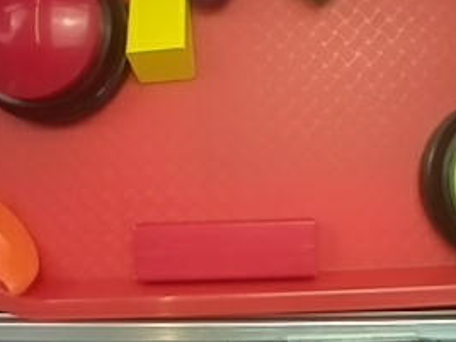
Suppose the red button seen at x=36, y=34 stays put and the red bar gets nudged toward it. Seen from the camera, does the red bar slide left or right?
left
Which direction, left or right as seen in the image, should the yellow block seen at x=160, y=19 be nudged to get it farther from the red button seen at x=36, y=34?
right
